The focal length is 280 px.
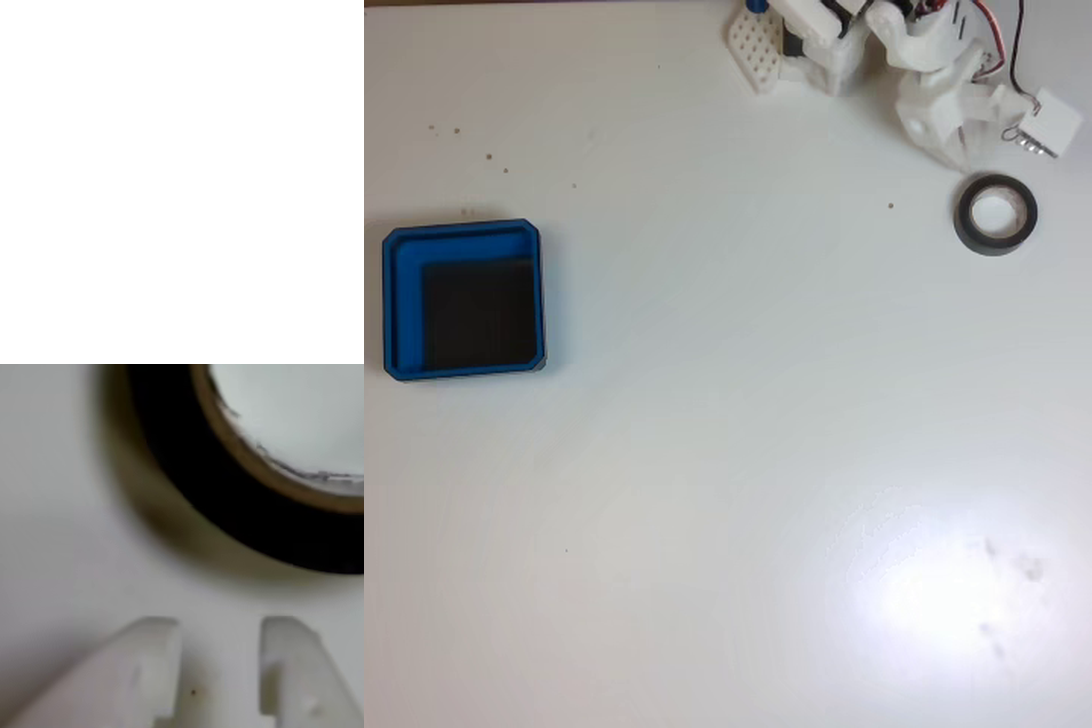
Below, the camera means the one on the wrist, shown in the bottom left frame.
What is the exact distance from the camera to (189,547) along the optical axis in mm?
151

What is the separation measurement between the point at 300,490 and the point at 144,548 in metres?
0.083

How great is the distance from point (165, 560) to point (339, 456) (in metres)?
0.110

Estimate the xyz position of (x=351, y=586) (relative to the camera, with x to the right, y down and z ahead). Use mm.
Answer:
(93, 22, 144)

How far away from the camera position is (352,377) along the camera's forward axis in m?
0.149

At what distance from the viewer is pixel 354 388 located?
5.85 inches

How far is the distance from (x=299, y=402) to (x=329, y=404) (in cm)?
1.6

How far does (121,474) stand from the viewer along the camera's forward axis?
6.08 inches

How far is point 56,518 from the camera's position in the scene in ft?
0.513

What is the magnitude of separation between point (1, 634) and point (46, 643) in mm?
24

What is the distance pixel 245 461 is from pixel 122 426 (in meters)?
0.070

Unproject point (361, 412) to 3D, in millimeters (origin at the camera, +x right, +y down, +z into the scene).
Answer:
(98, -73, 148)

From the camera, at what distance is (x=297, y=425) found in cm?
15.0

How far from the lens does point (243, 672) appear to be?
0.484ft

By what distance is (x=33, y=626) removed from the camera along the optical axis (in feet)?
0.514

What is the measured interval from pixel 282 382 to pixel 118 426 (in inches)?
3.55

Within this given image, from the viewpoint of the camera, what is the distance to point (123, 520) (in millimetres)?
154

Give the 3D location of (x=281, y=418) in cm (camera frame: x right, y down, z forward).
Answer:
(5.4, -6.8, 15.1)
